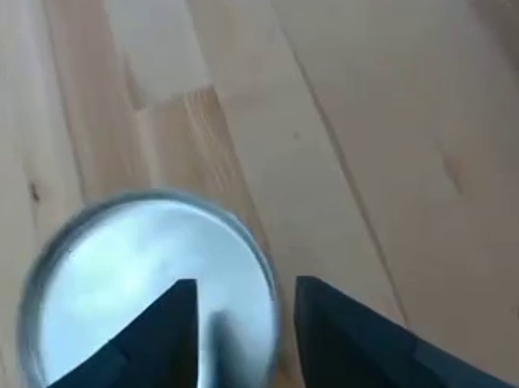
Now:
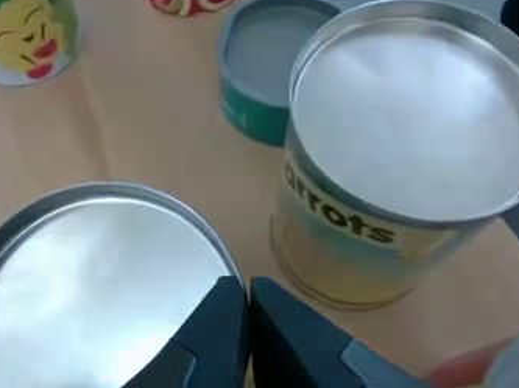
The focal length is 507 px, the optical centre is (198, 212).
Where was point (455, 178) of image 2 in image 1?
out of view
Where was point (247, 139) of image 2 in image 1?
out of view
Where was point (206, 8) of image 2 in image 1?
out of view
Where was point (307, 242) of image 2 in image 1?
out of view
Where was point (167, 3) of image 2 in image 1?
out of view
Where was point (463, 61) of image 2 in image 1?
out of view
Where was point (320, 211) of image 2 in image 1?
out of view
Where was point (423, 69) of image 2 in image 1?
out of view
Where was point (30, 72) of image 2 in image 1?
out of view
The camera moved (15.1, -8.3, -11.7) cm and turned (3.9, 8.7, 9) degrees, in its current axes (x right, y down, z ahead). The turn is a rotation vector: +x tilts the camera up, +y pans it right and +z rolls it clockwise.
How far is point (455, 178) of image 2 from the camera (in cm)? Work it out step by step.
In image 1: out of view, so can't triangulate
Depth by eye: about 12.1 cm
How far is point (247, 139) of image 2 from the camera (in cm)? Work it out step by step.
In image 1: out of view, so can't triangulate
Depth by eye: about 23.7 cm
